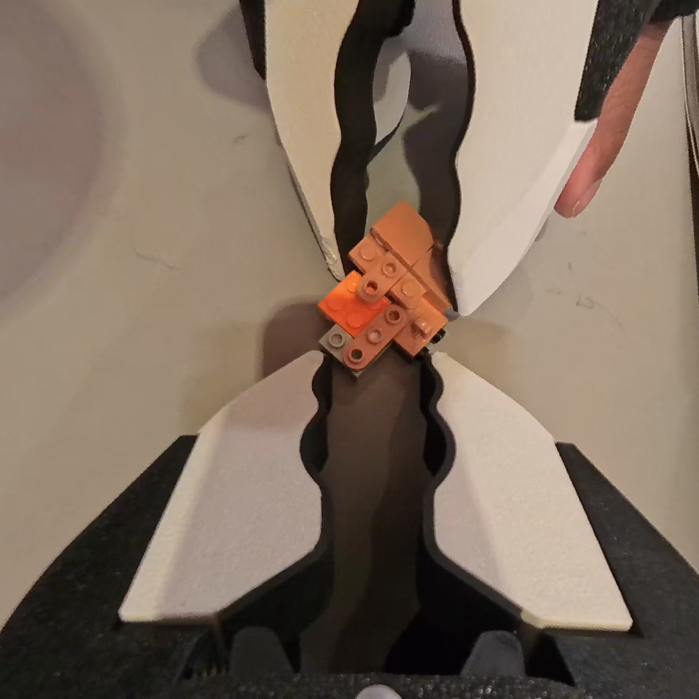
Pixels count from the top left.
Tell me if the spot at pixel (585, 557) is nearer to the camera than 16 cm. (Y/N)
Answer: Y
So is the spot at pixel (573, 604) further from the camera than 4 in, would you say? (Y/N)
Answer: N
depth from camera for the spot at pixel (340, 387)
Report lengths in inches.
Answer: Approx. 5.8 in
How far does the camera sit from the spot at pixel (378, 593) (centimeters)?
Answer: Approx. 12.9 cm
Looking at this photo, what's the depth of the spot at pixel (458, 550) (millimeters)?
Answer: Approx. 69 mm
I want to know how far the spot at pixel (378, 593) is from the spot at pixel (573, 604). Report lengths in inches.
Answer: Approx. 3.2 in
